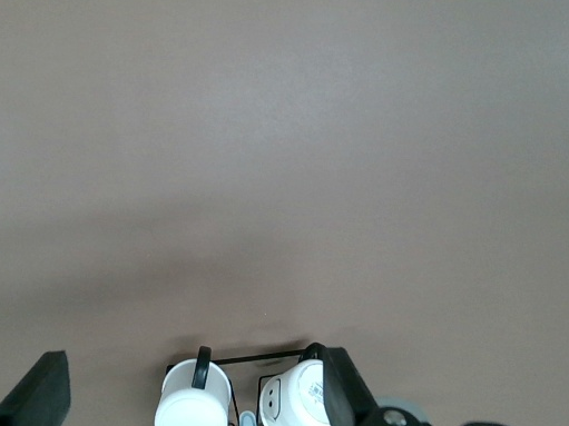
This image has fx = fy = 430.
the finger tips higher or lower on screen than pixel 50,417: Higher
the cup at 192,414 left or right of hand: Left
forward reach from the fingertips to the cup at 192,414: 12 inches
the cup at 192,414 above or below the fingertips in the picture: Below
